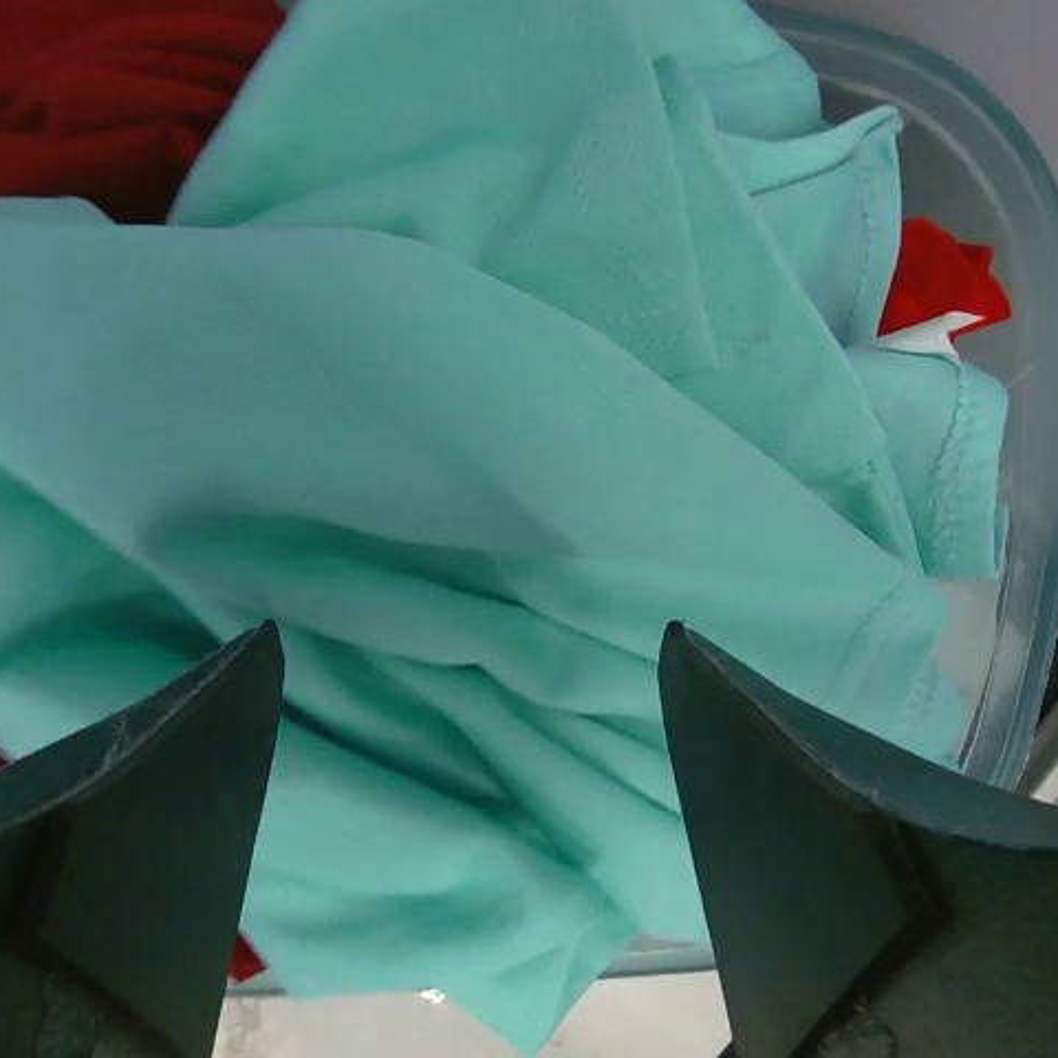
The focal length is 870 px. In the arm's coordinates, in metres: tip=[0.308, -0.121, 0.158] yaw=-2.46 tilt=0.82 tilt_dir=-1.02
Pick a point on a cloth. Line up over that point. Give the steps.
Cloth: at (470, 391)
Going straight down, the gripper lands at: (451, 627)
Gap right in the image: about 0.002 m
Gap up in the image: about 0.045 m
Image right, in the arm's axes = (cos(yaw), sin(yaw)) = (cos(-2.46), sin(-2.46)) = (-0.777, -0.630)
Image up, in the arm's axes = (-sin(yaw), cos(yaw)) = (0.630, -0.777)
Move = gap right * image right + gap up * image up = 0.002 * (-0.777, -0.630) + 0.045 * (0.630, -0.777) = (0.027, -0.036) m
New position = tip + move = (0.308, -0.121) + (0.027, -0.036) = (0.335, -0.157) m
Distance to move = sqrt(0.027^2 + (-0.036)^2) = 0.045 m
Lined up to begin with (within 0.02 m)? 0.045 >= 0.02, so no
